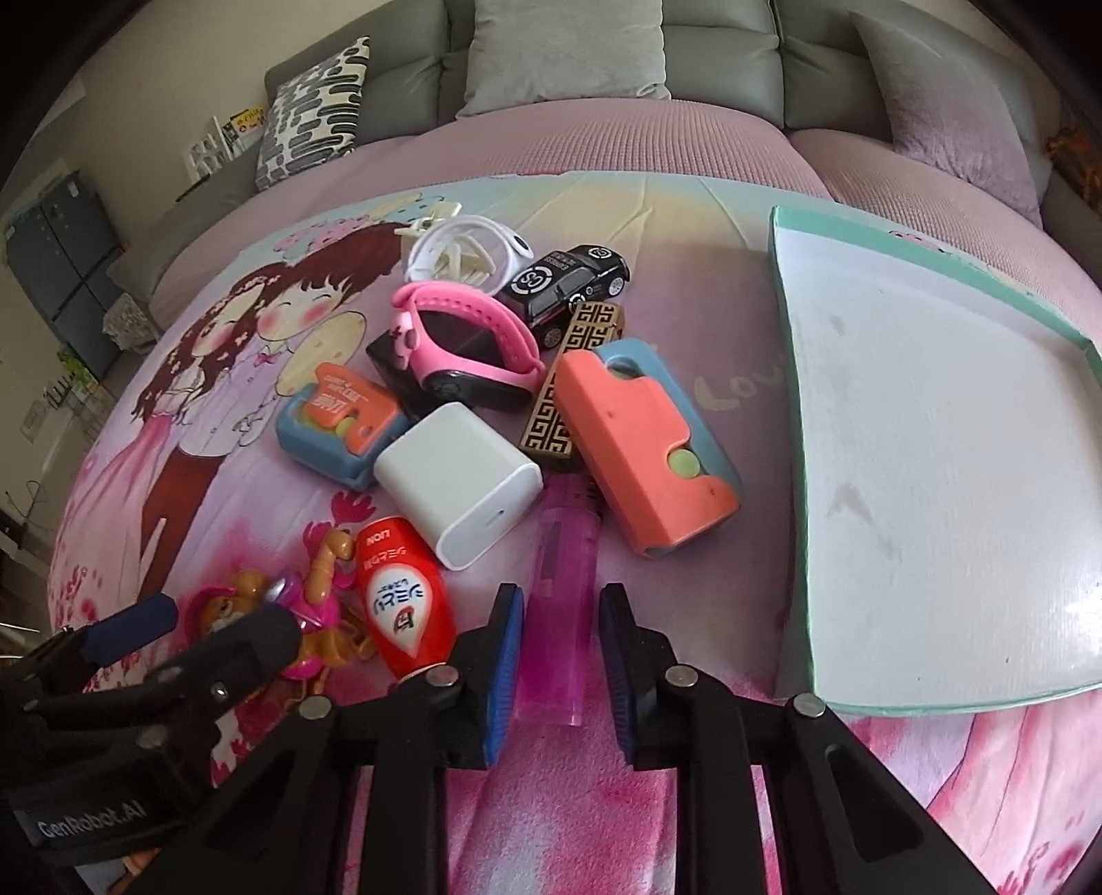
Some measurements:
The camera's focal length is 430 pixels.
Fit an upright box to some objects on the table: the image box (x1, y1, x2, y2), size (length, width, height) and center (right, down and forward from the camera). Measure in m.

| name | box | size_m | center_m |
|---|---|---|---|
| orange and blue toy | [554, 339, 741, 557] | [0.066, 0.039, 0.029] | [0.029, 0.000, 0.130] |
| white power adapter | [375, 403, 543, 570] | [0.043, 0.040, 0.022] | [-0.030, 0.012, 0.137] |

